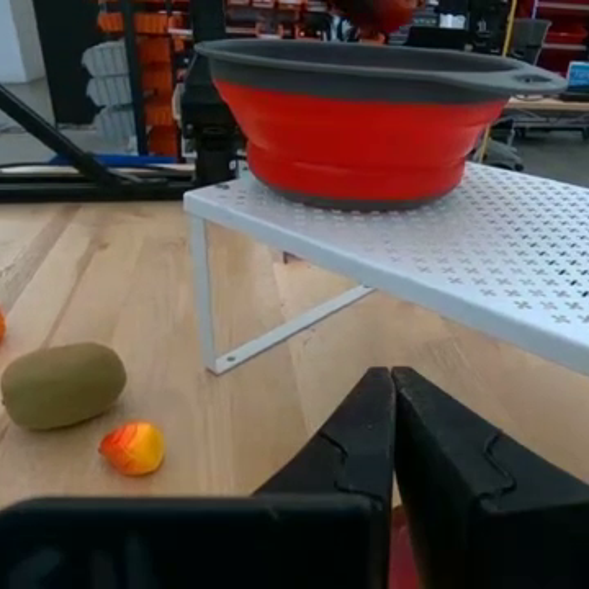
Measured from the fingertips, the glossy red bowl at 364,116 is 0.172 m away.
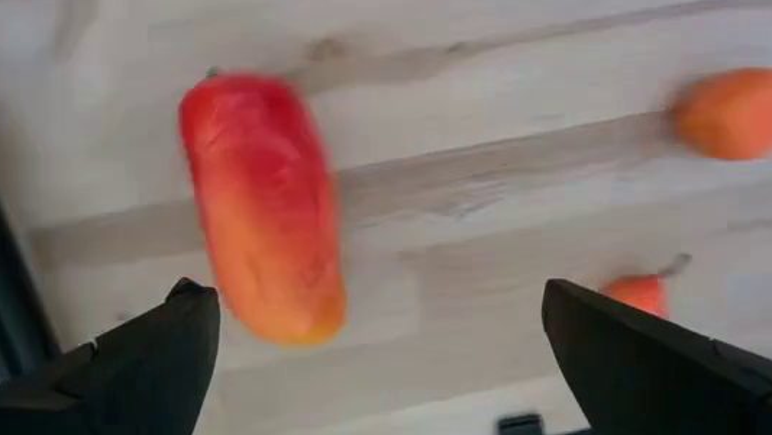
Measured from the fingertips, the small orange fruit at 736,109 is 0.196 m away.
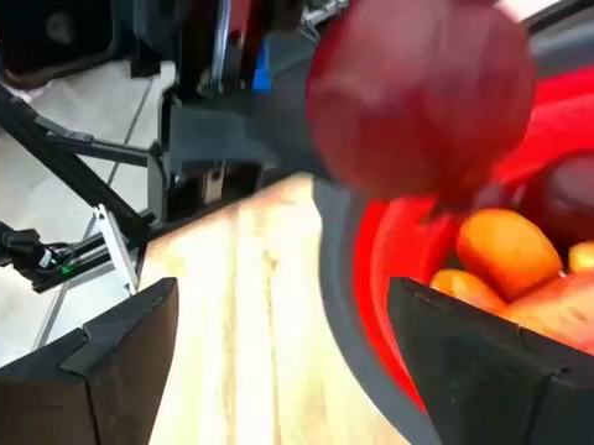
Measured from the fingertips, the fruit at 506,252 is 0.120 m away.
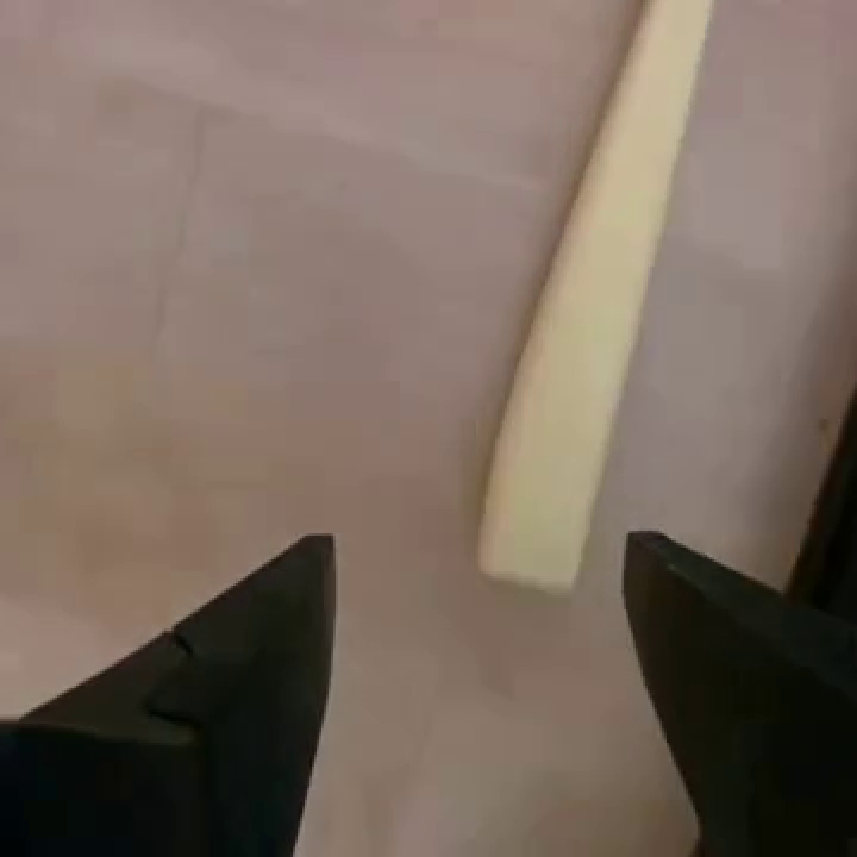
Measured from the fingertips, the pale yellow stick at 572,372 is 0.048 m away.
